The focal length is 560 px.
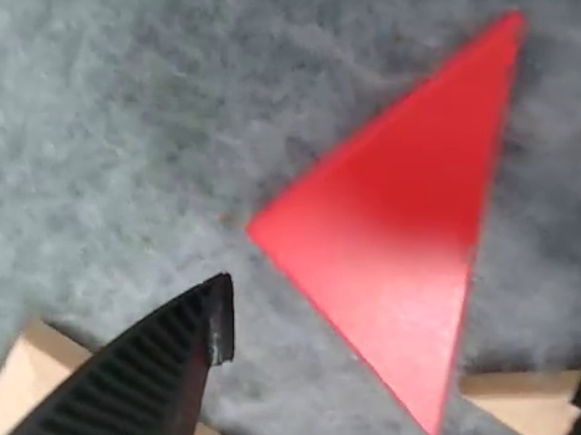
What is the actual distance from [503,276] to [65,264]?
107mm

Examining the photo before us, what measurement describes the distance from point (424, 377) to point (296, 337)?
1.27 inches

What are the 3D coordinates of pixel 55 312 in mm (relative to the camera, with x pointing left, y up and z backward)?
(63, -26, -150)

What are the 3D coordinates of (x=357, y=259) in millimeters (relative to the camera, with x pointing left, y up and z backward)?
(-14, -9, -121)

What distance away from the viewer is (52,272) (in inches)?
5.75

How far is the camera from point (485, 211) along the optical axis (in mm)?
122

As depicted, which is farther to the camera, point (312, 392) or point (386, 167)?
point (312, 392)

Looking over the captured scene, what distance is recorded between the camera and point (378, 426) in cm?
14.6

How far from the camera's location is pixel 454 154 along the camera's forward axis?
4.29 inches

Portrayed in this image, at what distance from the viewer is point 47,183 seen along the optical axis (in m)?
0.14

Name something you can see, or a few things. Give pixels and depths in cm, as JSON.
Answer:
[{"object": "red triangle", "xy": [399, 241], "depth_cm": 11.7}]

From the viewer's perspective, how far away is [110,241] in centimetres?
14.0

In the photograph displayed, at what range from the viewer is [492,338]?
132 millimetres

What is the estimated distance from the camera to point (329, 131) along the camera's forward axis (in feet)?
0.40

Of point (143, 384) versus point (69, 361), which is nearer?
point (143, 384)

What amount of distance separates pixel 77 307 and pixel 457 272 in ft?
0.32

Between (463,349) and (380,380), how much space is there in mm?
22

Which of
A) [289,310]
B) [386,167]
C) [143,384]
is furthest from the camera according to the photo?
[289,310]
